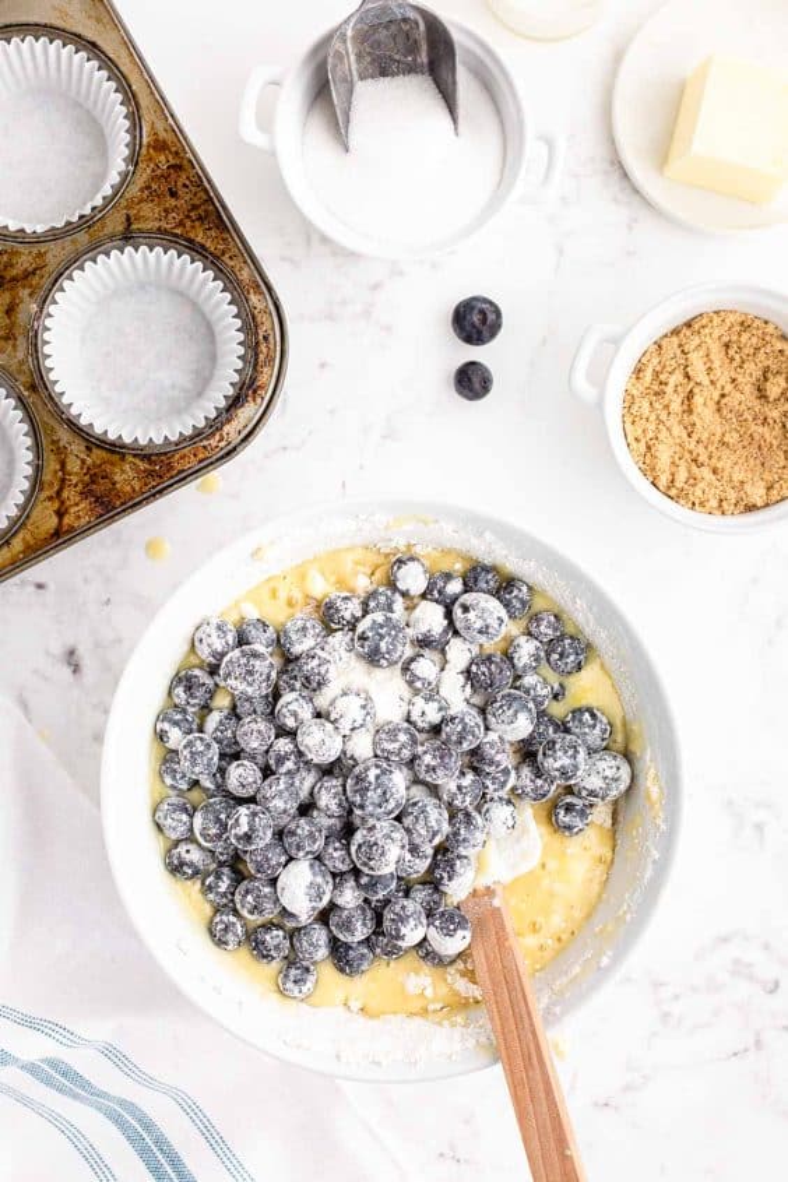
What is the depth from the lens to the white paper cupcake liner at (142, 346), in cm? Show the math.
Edge pixels: (40, 347), (245, 347)
Actual size across the view ~ 7.4 cm
Size in the image = 245 - 40 = 205 px
Focal length ~ 1700 px
Depth = focal length * actual size / size in the image = 1700 * 7.4 / 205 = 61.4 cm
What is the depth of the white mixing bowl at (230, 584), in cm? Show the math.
Edge pixels: (400, 499), (397, 1084)
Actual size across the view ~ 20.0 cm
Size in the image = sqrt((400 - 397)**2 + (1084 - 499)**2) = 585 px
Depth = focal length * actual size / size in the image = 1700 * 20.0 / 585 = 58.1 cm
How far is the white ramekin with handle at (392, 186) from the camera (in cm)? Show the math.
Edge pixels: (293, 203), (502, 61)
Actual size across the view ~ 8.8 cm
Size in the image = sqrt((502 - 293)**2 + (203 - 61)**2) = 253 px
Depth = focal length * actual size / size in the image = 1700 * 8.8 / 253 = 59.1 cm
